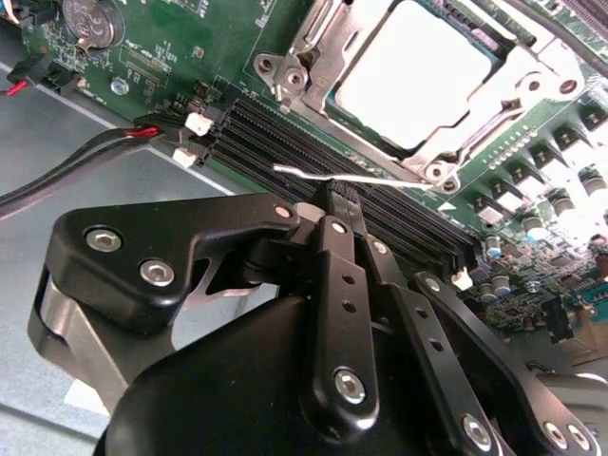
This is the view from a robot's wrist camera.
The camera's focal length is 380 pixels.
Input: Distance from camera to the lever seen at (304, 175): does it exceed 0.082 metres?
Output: yes
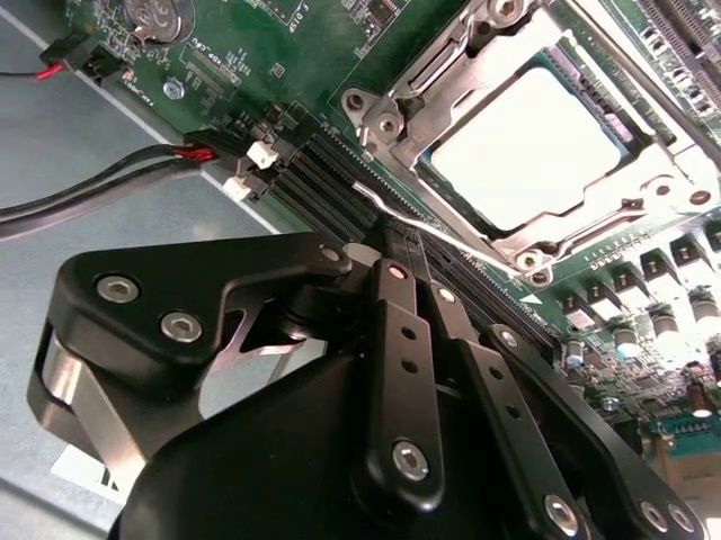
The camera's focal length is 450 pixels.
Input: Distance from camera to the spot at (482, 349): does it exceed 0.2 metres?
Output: no
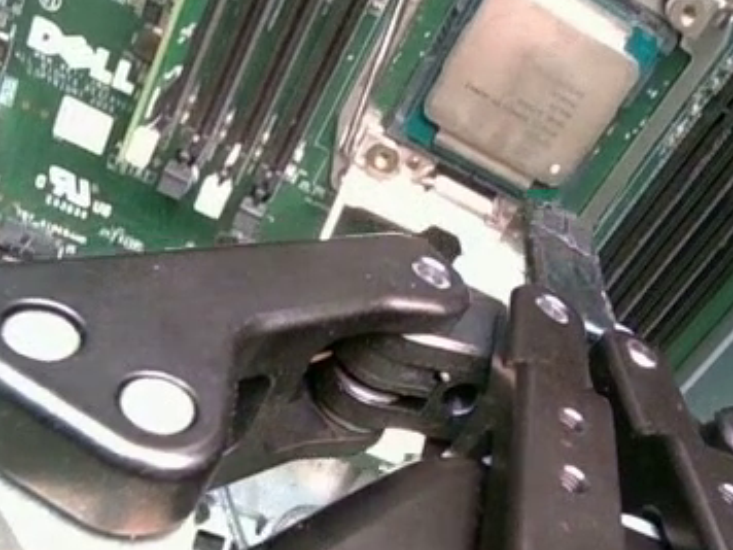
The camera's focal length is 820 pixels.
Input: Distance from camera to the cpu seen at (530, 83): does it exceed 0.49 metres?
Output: no
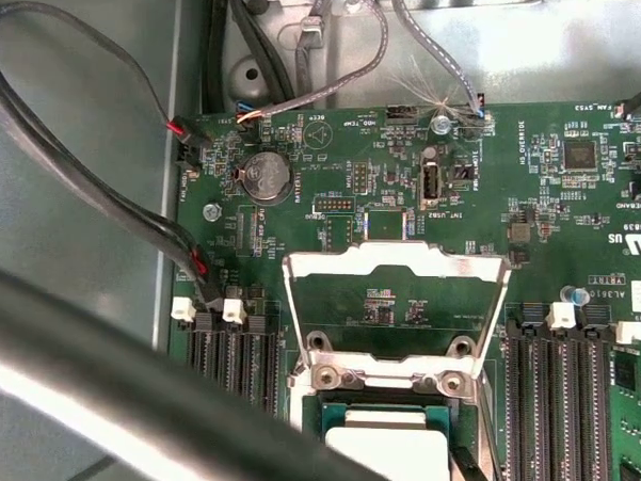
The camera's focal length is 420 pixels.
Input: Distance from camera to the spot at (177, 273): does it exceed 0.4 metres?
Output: no
